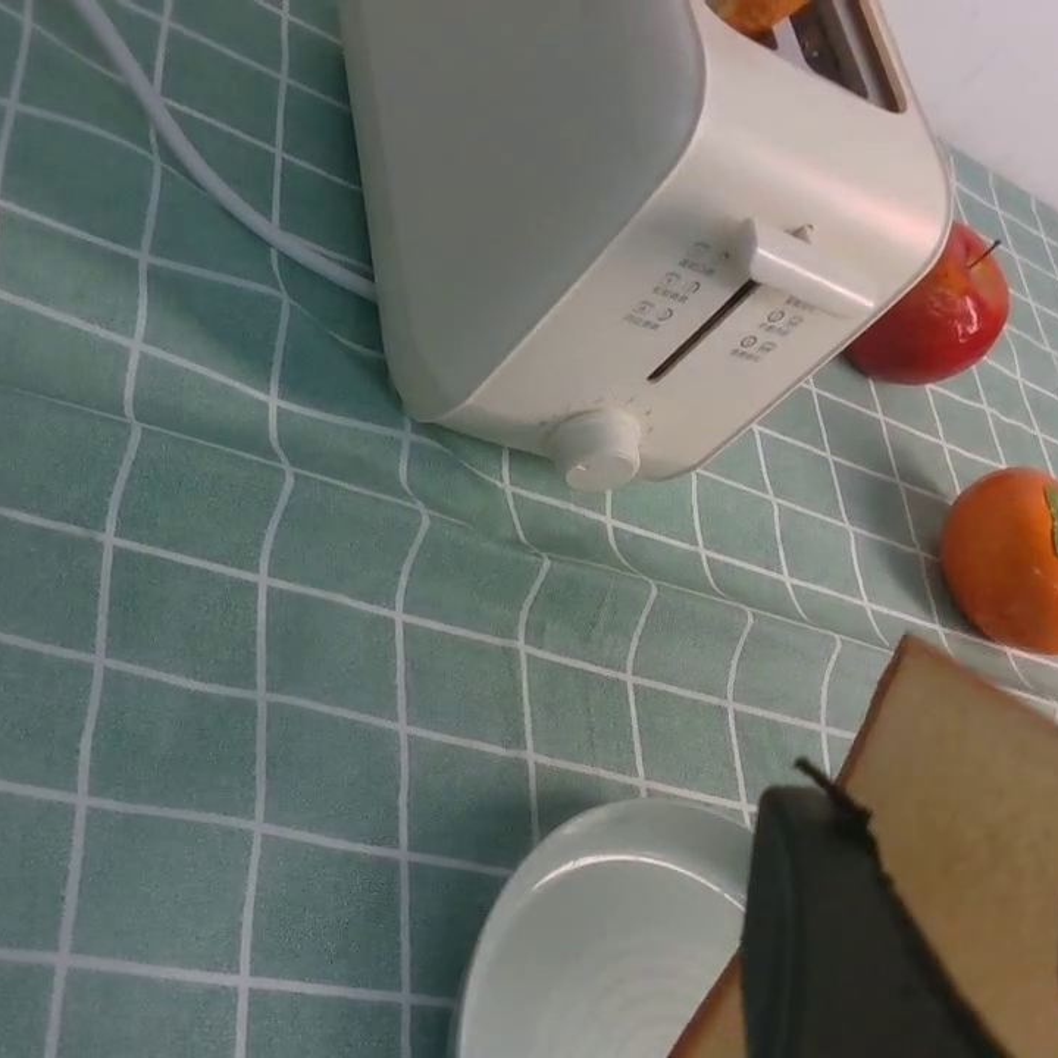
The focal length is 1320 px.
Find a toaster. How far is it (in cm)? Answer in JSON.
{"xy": [660, 185], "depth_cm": 35.2}
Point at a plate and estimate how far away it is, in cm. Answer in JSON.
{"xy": [614, 920], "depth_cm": 39.8}
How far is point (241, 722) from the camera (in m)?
0.36
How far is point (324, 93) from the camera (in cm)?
51.2
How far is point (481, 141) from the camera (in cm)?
42.4
